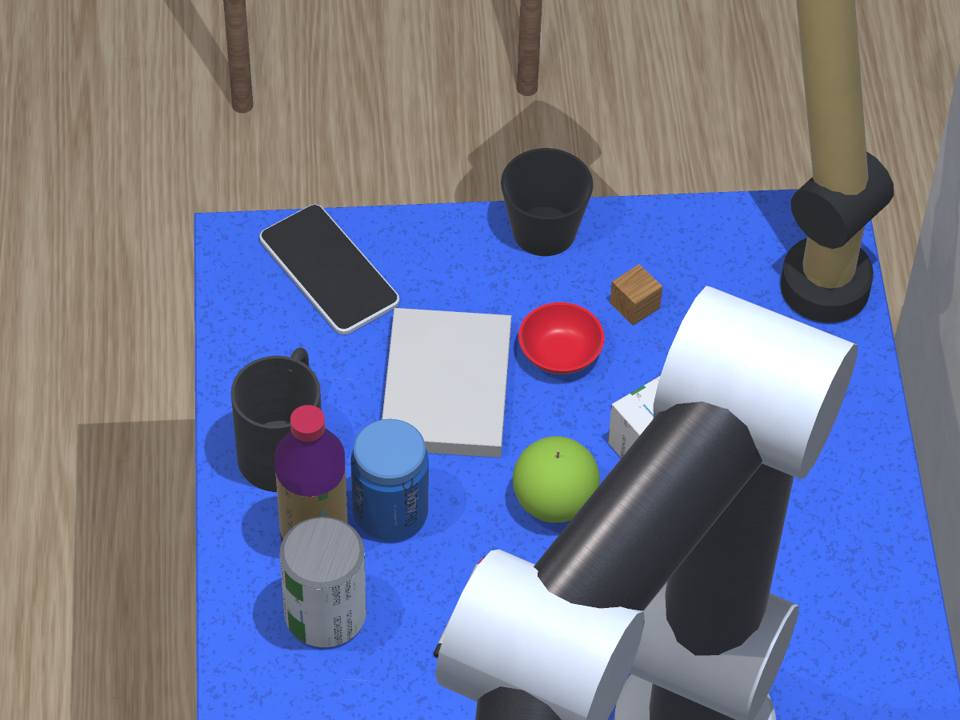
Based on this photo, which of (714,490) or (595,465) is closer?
(714,490)

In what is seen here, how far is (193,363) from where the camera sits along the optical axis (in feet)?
11.223

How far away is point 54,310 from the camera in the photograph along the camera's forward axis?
3.466 m

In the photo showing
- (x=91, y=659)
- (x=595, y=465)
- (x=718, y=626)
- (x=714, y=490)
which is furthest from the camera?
(x=91, y=659)

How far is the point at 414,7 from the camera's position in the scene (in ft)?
12.400

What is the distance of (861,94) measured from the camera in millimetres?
2523

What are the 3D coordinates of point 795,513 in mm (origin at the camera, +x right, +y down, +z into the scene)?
(294, 143, 2580)

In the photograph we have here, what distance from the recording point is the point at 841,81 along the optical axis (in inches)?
97.98

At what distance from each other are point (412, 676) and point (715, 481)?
57.6 cm

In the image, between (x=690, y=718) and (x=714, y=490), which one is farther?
(x=690, y=718)

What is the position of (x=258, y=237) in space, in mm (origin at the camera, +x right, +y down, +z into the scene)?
(-221, -123, 2762)

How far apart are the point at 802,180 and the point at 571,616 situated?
1.747 meters

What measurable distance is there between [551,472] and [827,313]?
358mm

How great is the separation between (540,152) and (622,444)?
0.328 m

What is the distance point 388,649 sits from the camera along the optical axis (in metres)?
2.487

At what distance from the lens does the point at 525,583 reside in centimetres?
196.9

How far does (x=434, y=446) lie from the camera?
2.602m
